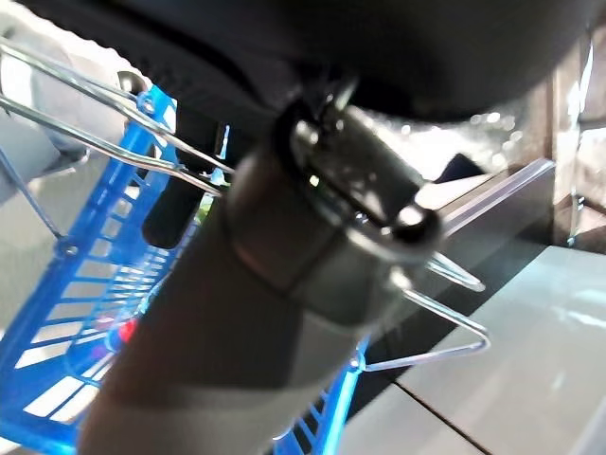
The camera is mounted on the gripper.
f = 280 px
From the surface at x=574, y=71 to the surface at x=500, y=218 it is 56.2 centimetres.
The range offset of the surface at x=583, y=172 beyond the surface at x=437, y=280 is 26.9 centimetres.
The nearer to the camera, of the surface at x=2, y=277 and the surface at x=580, y=148, is the surface at x=2, y=277.
